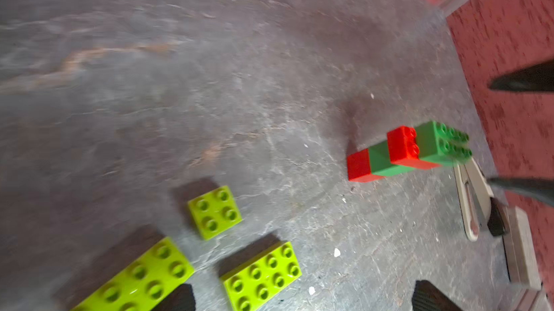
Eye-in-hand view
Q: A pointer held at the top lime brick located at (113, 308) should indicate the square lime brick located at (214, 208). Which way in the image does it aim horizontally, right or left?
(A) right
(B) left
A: A
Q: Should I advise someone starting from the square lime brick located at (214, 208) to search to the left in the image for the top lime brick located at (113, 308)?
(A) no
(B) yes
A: B
